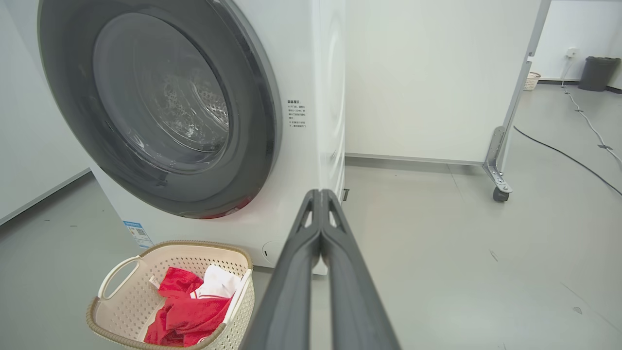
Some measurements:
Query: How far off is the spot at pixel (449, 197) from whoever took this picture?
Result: about 35.3 inches
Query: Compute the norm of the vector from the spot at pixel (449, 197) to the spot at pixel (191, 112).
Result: about 35.1 inches
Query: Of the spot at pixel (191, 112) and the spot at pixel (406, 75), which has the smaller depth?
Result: the spot at pixel (191, 112)
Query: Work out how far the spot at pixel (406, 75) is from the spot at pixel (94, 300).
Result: about 42.6 inches
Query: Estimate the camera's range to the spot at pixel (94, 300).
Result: about 17.9 inches
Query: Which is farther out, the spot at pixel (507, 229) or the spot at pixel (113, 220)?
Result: the spot at pixel (113, 220)
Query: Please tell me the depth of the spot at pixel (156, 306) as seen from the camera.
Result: about 23.0 inches
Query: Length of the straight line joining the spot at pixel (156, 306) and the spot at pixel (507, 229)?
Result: about 40.5 inches
